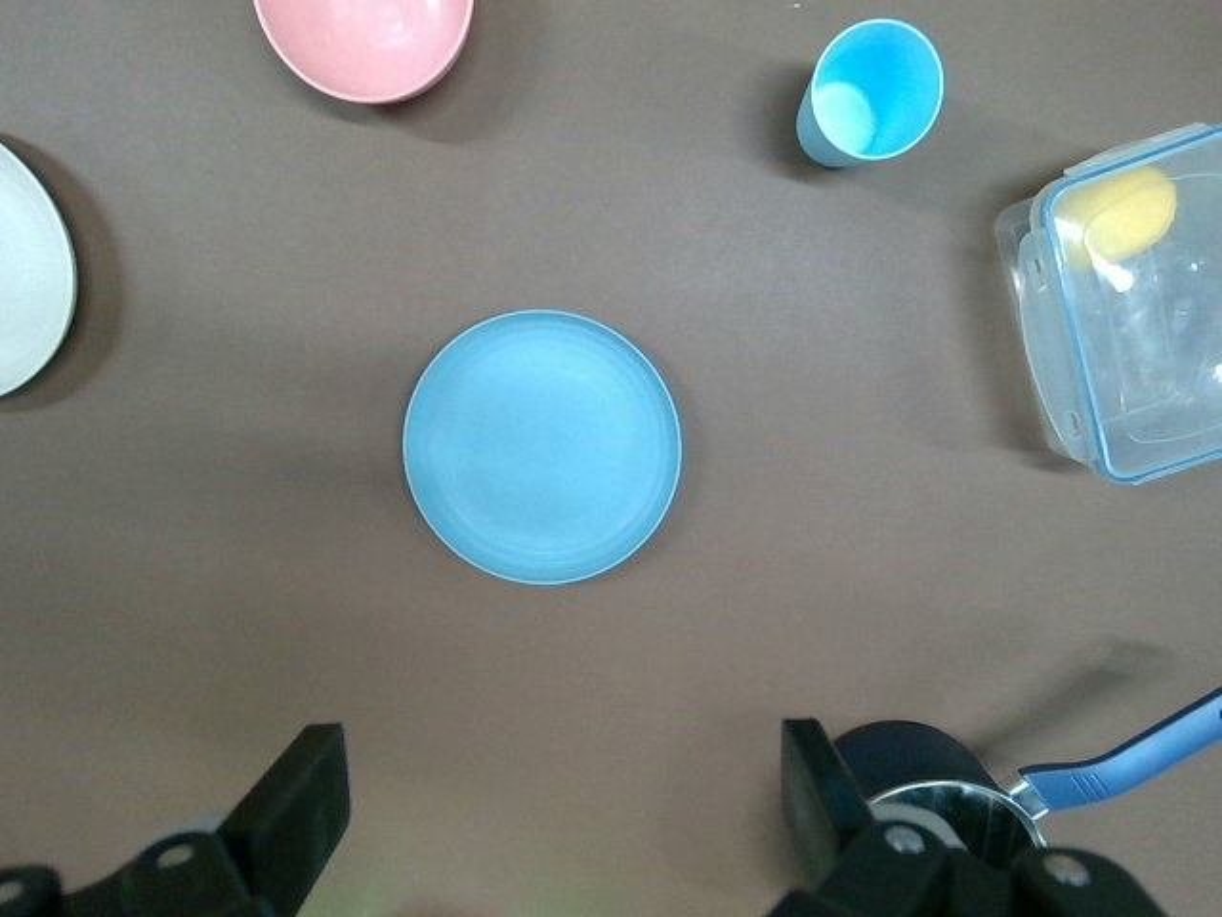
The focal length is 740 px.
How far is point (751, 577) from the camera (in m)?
0.576
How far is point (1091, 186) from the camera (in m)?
0.462
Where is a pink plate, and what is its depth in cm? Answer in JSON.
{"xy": [358, 48], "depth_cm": 49.0}
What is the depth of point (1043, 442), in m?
0.557
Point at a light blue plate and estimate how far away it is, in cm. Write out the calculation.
Location: (541, 430)
Edge pixels: (405, 447), (680, 447)
Span in the image = 680 - 405 = 275 px
Actual span ≈ 20.1 cm
Depth = focal length * actual span / span in the image = 740 * 20.1 / 275 = 54.1 cm
